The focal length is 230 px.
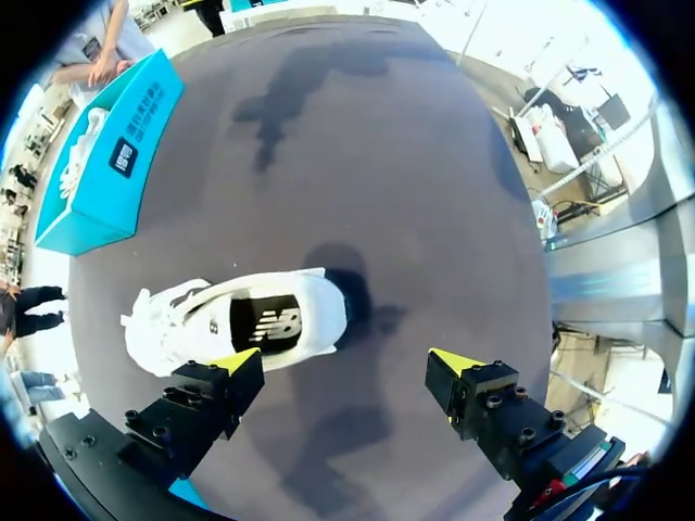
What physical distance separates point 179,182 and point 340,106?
0.885ft

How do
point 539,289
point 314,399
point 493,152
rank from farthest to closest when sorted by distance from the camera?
1. point 493,152
2. point 539,289
3. point 314,399

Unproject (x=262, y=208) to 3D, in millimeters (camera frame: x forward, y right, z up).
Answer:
(260, -102, 69)

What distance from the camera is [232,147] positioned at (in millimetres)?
272

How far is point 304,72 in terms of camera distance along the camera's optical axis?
0.30m

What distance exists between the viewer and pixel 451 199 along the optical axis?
27.5 cm

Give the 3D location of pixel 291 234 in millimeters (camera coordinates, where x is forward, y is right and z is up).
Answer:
(257, -63, 35)

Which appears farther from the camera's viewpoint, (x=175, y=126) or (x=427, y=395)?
(x=175, y=126)

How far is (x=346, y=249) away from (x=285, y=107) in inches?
9.74

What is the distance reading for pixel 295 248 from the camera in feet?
0.84

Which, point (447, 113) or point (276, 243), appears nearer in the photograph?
point (276, 243)

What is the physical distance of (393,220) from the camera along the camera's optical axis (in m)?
0.27

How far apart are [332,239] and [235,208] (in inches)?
5.16

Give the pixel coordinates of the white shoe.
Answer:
(239, 323)

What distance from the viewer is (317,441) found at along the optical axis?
0.725 ft

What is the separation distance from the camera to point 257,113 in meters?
0.28

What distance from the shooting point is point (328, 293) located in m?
0.16

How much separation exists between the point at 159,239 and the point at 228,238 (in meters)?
0.12
